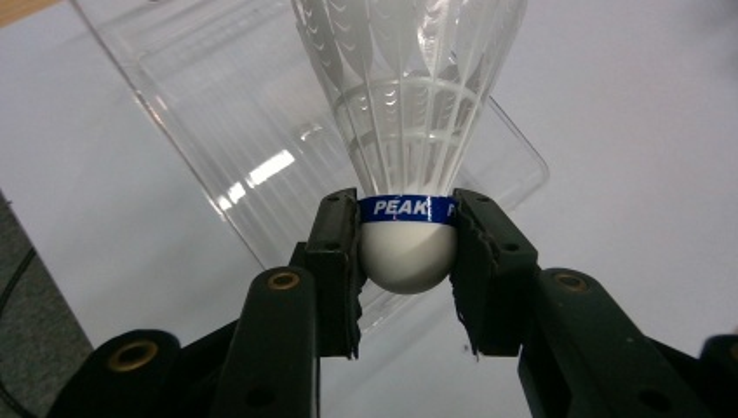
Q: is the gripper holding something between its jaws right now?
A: yes, it has something pinched between its two jaws.
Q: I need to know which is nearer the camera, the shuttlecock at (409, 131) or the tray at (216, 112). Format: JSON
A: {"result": "shuttlecock"}
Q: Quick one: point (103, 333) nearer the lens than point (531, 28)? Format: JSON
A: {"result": true}
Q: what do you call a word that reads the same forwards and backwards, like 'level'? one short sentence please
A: a word like that is called a palindrome.
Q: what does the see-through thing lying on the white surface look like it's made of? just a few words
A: clear hard plastic
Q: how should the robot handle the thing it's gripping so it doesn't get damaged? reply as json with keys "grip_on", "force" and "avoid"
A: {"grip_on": "the rounded base", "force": "gentle but firm", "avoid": "squeezing or bending the thin skirt"}
